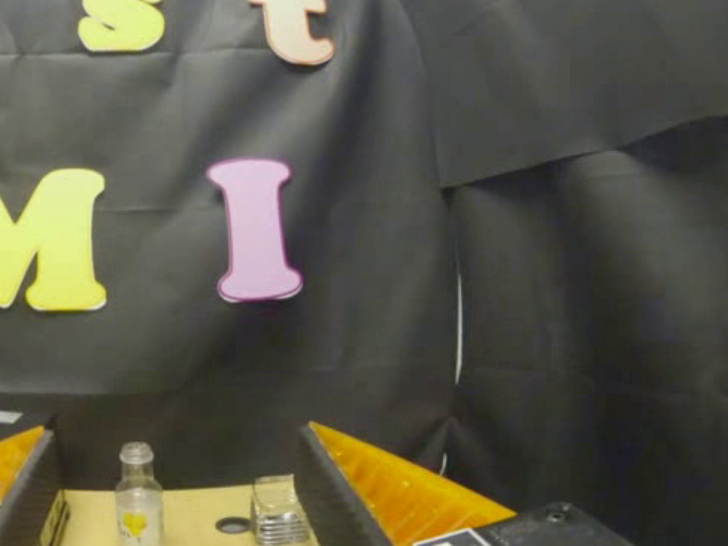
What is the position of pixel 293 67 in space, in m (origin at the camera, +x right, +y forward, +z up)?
(-0.123, 0.963, 0.505)

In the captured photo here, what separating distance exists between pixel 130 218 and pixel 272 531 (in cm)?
65.5

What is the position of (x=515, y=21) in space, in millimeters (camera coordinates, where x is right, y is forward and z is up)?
(371, 830, 543)

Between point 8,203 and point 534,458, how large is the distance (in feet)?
3.777

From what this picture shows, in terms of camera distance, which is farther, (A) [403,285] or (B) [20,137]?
(A) [403,285]

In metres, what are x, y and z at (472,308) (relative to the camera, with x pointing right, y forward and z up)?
(0.240, 1.021, -0.084)

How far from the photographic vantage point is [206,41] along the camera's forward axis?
88.1 centimetres

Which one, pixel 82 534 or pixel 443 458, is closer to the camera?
pixel 82 534

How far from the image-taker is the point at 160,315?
0.807 metres

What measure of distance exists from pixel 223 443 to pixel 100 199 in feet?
1.918

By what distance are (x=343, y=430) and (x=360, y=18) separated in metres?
1.050

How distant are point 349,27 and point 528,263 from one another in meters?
0.713

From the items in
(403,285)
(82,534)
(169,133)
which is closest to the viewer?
(82,534)

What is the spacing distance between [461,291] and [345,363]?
314 millimetres

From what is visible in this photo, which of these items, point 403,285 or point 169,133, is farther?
point 403,285

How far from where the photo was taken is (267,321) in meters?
0.896

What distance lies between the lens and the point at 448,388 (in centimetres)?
105.8

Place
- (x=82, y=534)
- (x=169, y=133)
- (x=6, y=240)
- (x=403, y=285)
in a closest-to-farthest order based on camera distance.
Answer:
(x=82, y=534) < (x=6, y=240) < (x=169, y=133) < (x=403, y=285)

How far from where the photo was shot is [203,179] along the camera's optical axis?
862 mm

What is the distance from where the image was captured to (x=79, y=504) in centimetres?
58.3

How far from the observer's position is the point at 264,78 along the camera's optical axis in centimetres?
92.9

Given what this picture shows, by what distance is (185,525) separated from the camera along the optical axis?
0.584 meters

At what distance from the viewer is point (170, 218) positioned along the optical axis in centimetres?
82.9
